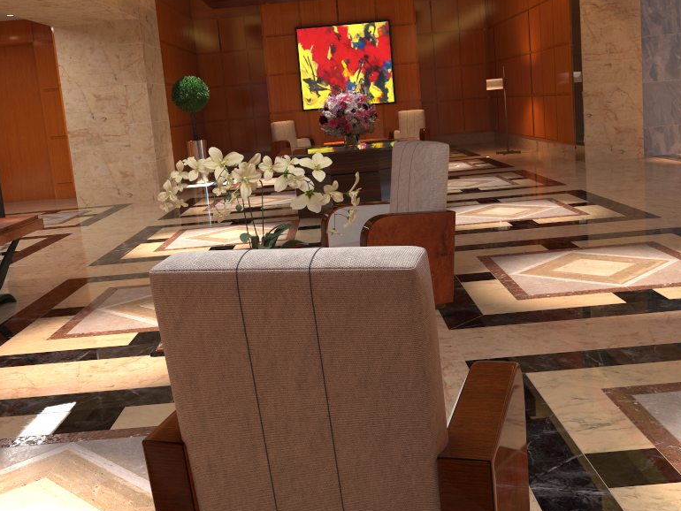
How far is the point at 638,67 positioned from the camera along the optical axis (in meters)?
11.9

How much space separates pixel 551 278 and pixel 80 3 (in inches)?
286

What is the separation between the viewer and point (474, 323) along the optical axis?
4251 millimetres

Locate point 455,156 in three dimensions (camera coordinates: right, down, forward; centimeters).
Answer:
(229, -199, 1561)

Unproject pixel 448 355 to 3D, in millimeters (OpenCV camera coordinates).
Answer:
(517, 478, 3759)

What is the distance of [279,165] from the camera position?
2949mm

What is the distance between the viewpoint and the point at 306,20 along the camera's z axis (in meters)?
16.2

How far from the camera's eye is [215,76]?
1855 cm

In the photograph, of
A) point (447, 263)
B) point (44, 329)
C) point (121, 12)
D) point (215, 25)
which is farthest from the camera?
point (215, 25)

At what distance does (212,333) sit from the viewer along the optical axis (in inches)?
59.6

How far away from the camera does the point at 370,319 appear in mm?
1400

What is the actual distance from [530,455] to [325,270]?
1.58 meters

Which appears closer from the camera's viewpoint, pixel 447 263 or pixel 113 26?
pixel 447 263

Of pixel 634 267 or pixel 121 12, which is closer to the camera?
pixel 634 267

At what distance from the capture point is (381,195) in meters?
8.44

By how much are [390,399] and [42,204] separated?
12.6m

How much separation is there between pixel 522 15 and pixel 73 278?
11.3m

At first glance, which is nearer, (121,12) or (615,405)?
(615,405)

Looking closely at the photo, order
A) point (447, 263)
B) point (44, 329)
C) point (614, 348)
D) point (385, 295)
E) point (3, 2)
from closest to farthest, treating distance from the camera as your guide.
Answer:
point (385, 295)
point (614, 348)
point (447, 263)
point (44, 329)
point (3, 2)

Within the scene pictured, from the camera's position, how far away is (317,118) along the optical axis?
54.5 feet

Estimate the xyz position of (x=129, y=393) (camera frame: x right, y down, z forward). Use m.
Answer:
(-0.97, 0.63, 3.62)

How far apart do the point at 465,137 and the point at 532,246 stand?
13181 mm

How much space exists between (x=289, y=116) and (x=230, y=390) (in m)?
15.4
